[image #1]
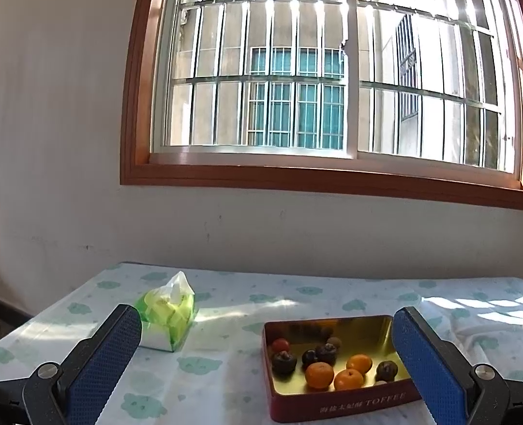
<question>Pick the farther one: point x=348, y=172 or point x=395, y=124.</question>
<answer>Point x=395, y=124.</answer>
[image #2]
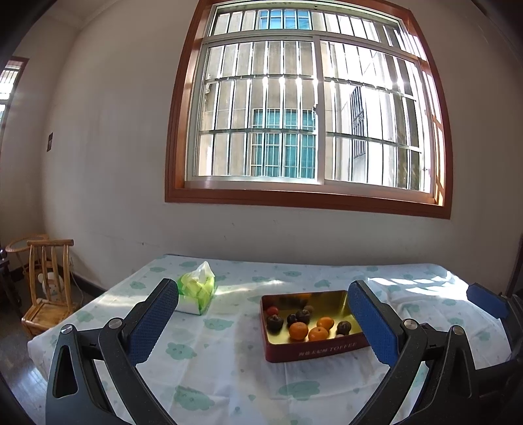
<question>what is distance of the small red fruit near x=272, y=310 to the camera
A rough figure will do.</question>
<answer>0.45 m.</answer>
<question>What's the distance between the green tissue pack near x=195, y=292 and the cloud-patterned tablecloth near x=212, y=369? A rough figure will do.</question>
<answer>0.21 m.</answer>
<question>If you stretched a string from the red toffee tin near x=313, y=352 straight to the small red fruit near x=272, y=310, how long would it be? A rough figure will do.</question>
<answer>0.16 m.</answer>
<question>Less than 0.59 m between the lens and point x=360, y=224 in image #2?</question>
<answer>No.</answer>
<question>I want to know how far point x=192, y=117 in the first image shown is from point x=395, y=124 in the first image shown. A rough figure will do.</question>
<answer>0.79 m.</answer>
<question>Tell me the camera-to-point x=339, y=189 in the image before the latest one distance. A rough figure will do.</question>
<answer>0.84 m.</answer>
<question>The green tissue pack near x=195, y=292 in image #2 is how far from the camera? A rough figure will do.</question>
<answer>0.45 m.</answer>
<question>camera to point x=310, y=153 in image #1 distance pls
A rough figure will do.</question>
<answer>0.95 m.</answer>
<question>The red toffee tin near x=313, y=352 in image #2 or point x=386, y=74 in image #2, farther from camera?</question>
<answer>Point x=386, y=74 in image #2.</answer>
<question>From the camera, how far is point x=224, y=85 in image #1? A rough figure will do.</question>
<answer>1.08 m.</answer>
